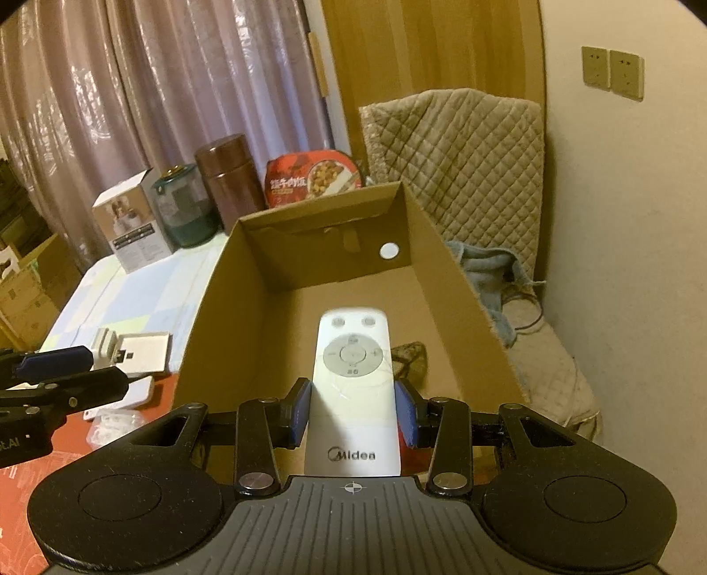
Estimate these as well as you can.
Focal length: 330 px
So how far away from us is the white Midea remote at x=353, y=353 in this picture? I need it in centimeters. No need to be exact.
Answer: Around 15 cm
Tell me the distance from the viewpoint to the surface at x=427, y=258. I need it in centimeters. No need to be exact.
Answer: Around 34 cm
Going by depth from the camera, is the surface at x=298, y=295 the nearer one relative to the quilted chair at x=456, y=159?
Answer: Yes
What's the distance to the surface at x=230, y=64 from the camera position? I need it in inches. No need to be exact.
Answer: Around 42 in
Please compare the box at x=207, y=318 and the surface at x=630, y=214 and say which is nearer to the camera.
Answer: The box at x=207, y=318
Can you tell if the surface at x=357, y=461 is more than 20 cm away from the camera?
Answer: No
